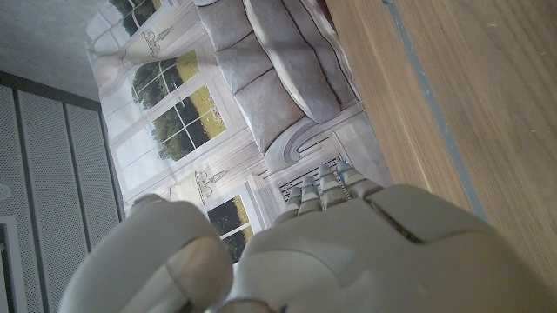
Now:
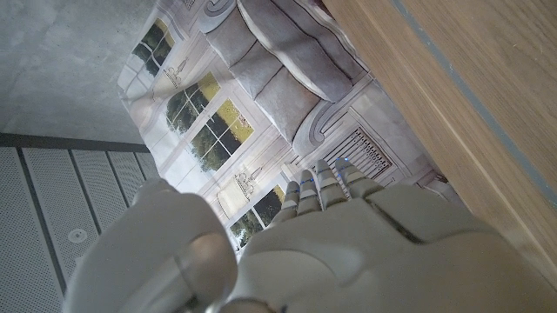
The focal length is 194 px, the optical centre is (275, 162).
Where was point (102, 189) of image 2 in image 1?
[47, 144]
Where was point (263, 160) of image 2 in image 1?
[229, 164]
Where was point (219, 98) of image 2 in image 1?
[196, 82]
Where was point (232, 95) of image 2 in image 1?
[211, 82]
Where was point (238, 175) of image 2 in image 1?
[198, 172]
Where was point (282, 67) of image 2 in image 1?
[271, 68]
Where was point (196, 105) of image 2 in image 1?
[168, 82]
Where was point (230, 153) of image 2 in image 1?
[194, 146]
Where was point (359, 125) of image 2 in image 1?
[338, 154]
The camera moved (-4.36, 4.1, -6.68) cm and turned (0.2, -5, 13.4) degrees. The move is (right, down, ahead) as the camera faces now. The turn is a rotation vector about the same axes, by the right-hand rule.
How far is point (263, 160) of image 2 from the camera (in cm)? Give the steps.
Same point in image 1: (229, 164)
Lens distortion: small
Corrected for the turn = (229, 164) rotated by (-0.2, 5, -13.4) degrees = (248, 173)
Shift in x = 248 - 263 = -15 px
Pixels from centre = 248 - 275 = -27 px
Depth = (focal length × move right - pixels from centre × move ahead) / shift = (194 × (-4.36) - (-27) × (-6.68)) / (-15) = (-845.84 - 180.36) / (-15) = -1026.2 / (-15) = 68.4 cm
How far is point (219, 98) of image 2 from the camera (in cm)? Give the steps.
Same point in image 1: (196, 82)
Lens distortion: small, but non-square pixels can throw off triangulation
Depth by eye ≈ 71.8 cm
